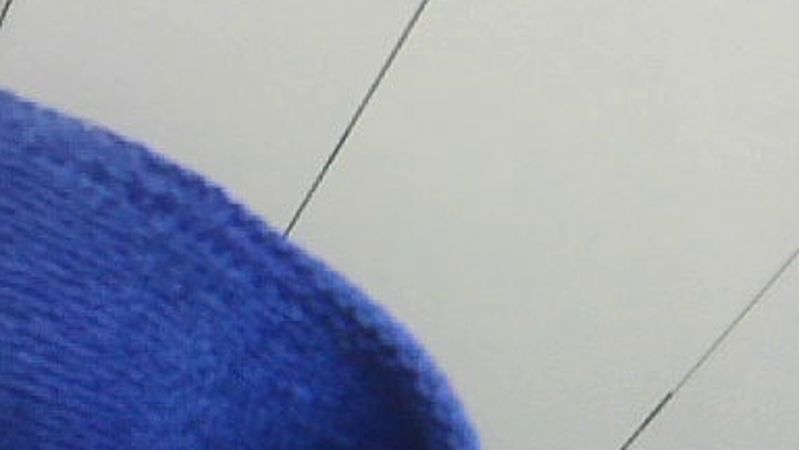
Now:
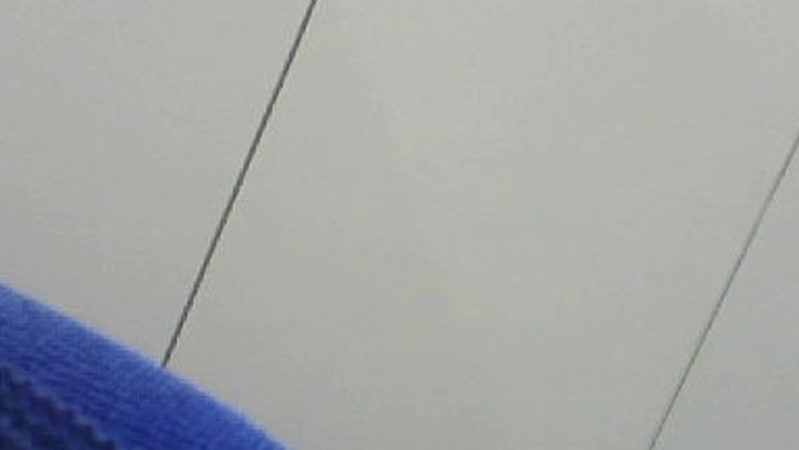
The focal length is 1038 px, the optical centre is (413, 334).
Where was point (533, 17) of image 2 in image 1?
out of view
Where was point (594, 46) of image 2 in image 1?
out of view
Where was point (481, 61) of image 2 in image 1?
out of view
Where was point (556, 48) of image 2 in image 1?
out of view
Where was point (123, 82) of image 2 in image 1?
out of view
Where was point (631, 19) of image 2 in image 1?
out of view
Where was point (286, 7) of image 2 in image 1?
out of view
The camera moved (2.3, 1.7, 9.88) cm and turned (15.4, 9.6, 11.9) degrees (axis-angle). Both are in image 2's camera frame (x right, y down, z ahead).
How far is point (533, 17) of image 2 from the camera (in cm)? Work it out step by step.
Match in image 1: out of view, so can't triangulate
Depth by eye ~ 60.3 cm
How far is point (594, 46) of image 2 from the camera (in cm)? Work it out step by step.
Match in image 1: out of view, so can't triangulate
Depth by eye ~ 60.3 cm
